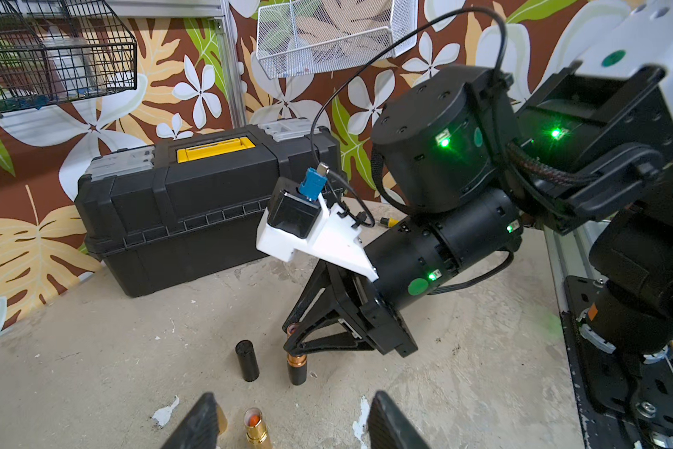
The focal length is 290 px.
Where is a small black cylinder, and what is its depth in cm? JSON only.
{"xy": [244, 349], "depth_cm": 31.6}
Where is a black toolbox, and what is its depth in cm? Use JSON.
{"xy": [171, 202], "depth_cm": 40.8}
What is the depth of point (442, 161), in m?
0.161
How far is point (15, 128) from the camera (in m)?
0.435
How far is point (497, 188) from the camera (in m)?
0.192
